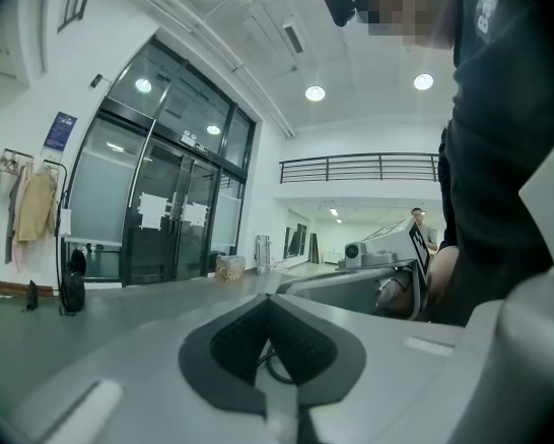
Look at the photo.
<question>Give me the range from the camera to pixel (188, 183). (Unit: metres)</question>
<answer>2.661 metres</answer>
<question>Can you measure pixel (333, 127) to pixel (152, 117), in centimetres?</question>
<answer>485.2 centimetres</answer>
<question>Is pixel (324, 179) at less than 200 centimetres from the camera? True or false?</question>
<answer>false</answer>
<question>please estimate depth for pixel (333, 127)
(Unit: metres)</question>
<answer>4.343 metres</answer>
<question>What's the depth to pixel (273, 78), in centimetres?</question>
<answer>318.8 centimetres</answer>
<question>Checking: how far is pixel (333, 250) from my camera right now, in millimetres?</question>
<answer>8061 millimetres</answer>
